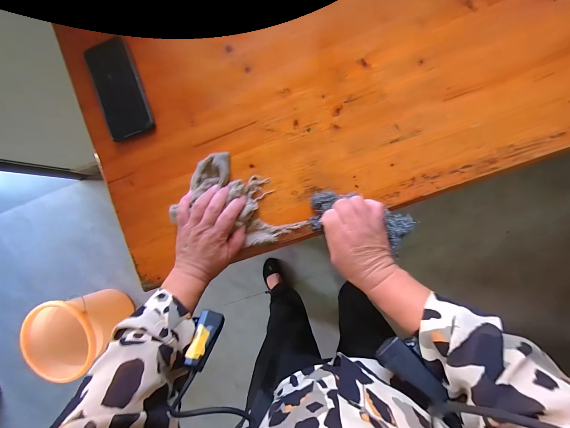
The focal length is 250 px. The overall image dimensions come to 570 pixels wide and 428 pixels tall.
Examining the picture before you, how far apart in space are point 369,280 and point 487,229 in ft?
3.415

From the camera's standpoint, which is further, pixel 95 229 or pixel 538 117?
pixel 95 229

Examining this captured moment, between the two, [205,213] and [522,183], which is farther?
[522,183]

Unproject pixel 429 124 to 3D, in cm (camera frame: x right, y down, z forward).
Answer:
(21.7, -13.4, 38.1)

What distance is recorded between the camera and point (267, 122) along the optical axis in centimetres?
40.5

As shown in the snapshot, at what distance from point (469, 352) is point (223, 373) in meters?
1.009

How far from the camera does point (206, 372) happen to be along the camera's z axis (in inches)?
38.70

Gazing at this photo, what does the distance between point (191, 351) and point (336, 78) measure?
17.14 inches

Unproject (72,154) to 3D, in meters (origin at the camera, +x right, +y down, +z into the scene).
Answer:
(-0.929, -0.260, 1.109)

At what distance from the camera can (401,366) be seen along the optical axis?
27.8 centimetres

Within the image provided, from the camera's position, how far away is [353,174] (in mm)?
395

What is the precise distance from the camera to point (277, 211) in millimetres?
403

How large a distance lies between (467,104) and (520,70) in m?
0.078

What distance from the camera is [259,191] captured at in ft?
1.334

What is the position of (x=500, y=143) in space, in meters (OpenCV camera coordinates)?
(0.315, -0.102, 0.370)

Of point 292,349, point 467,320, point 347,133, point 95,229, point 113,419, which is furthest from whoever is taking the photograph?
point 95,229

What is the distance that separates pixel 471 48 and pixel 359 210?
11.47 inches

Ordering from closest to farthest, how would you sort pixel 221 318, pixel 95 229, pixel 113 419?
pixel 113 419
pixel 221 318
pixel 95 229

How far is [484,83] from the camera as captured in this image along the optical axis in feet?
1.214

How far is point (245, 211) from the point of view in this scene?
392 millimetres

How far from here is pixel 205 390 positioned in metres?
0.968

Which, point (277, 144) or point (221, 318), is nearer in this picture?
point (221, 318)

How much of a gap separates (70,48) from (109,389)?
0.535m
